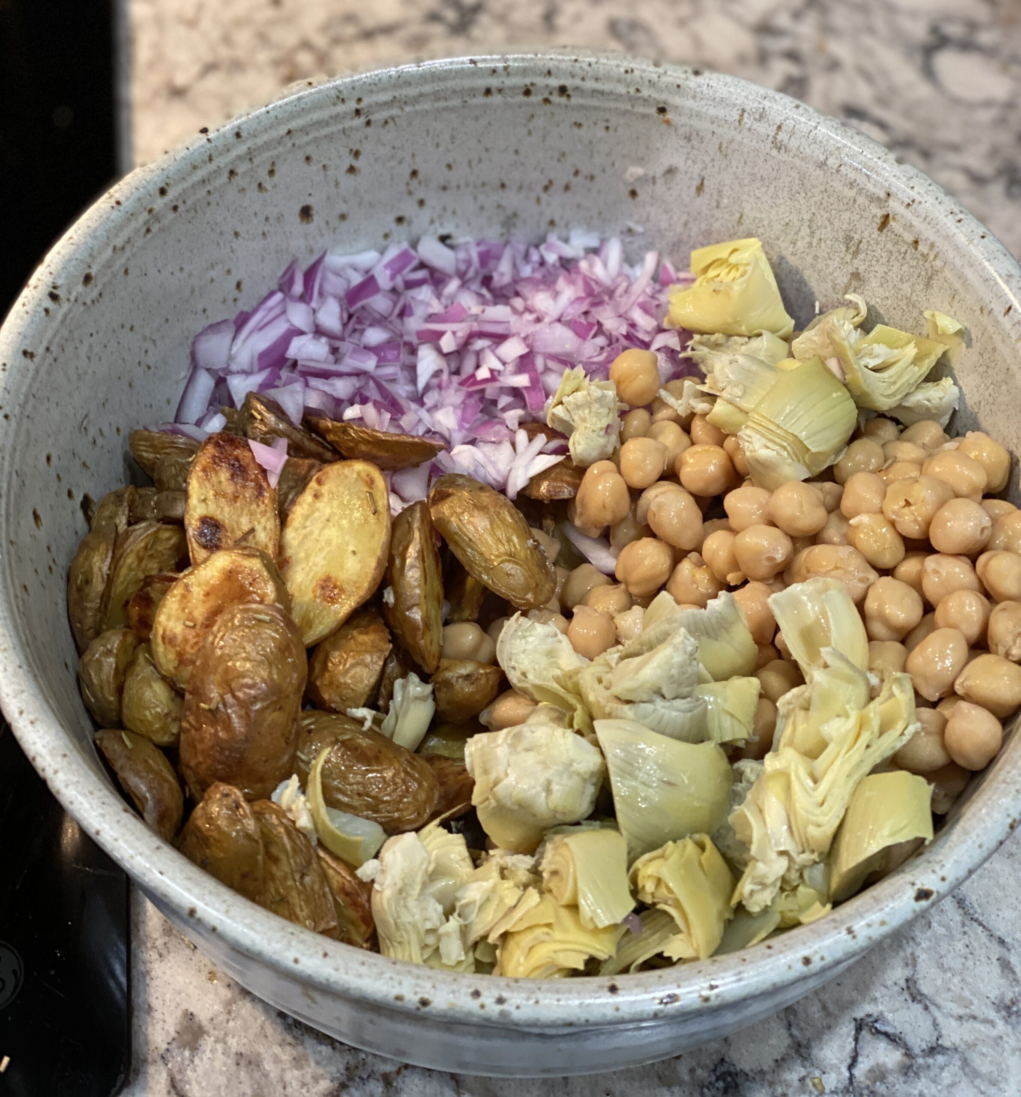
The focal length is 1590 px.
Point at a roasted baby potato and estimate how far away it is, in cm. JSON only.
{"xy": [245, 703], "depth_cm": 35.2}
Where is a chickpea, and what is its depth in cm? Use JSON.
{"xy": [914, 504], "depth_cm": 39.2}
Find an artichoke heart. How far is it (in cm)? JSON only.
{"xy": [797, 426], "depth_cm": 40.8}
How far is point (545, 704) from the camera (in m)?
0.384
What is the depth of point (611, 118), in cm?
45.7
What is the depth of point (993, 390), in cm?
40.6
